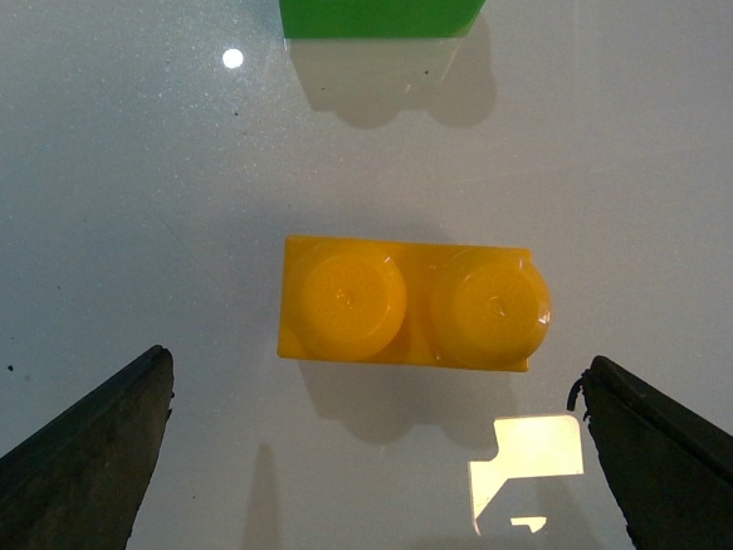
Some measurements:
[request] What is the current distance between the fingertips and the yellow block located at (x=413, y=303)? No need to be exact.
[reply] 21 millimetres.
